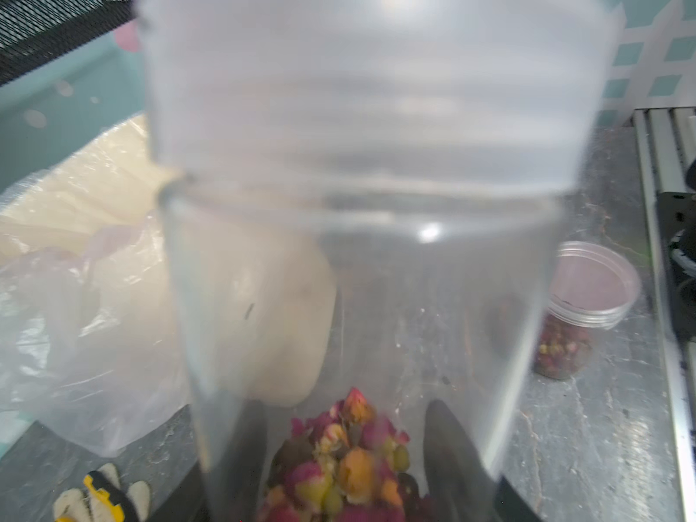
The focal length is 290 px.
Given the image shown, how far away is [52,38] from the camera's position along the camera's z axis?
0.976 feet

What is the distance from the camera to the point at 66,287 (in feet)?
0.405

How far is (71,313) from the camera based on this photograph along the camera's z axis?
12.2cm

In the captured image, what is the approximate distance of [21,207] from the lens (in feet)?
0.751

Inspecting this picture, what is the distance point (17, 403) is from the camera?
0.125 metres

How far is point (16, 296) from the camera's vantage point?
0.121 metres

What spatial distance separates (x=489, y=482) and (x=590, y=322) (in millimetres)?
206

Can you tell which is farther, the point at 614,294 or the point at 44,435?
the point at 44,435

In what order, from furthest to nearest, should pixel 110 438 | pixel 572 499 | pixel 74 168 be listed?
pixel 74 168 → pixel 572 499 → pixel 110 438

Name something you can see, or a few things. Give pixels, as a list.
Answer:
- moldy dried flower tea [342, 457]

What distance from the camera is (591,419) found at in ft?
0.878

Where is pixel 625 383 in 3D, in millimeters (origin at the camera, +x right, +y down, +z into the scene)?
(258, 107, 278)

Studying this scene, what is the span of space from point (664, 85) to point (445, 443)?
0.703 meters

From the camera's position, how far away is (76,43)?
12.01 inches

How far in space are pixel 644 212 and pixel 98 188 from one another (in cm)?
64.1

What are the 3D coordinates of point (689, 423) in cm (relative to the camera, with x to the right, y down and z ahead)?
(28.6, 12.8, 25.2)

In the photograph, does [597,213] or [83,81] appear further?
[83,81]

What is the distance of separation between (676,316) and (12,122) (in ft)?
2.715
